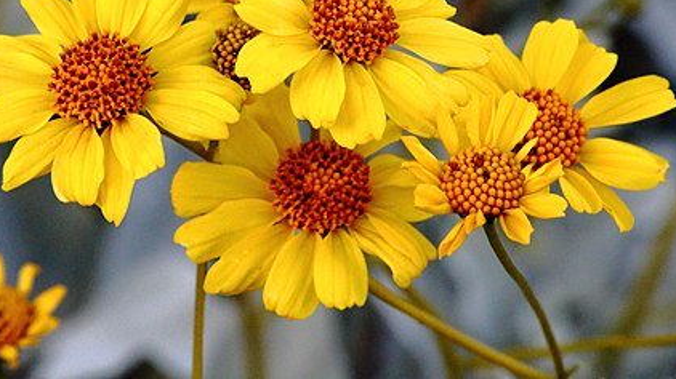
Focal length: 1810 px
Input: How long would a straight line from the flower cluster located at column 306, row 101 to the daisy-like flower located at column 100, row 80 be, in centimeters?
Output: 2.4 centimeters
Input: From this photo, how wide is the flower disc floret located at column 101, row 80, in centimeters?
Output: 1.1 centimeters
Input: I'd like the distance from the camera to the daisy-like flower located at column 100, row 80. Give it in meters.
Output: 0.204 meters
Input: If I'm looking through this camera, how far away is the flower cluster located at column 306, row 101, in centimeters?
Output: 20.1 centimeters
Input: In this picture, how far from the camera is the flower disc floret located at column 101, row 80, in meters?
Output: 0.204 meters
